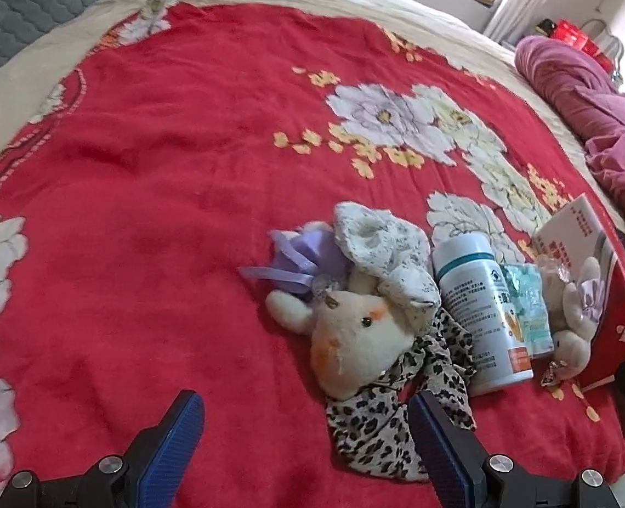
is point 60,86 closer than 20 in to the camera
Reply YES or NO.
YES.
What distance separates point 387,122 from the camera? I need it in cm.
37.2 cm.
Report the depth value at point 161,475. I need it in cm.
6.8 cm.
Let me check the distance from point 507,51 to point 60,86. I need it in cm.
191.6 cm.
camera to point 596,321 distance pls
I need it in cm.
20.0 cm.
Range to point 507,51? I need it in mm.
1344 mm.
